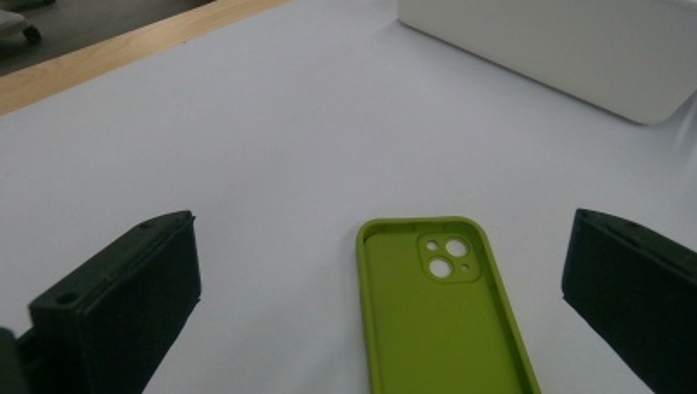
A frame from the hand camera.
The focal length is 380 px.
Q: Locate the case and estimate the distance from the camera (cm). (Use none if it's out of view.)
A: [441, 330], 19.2 cm
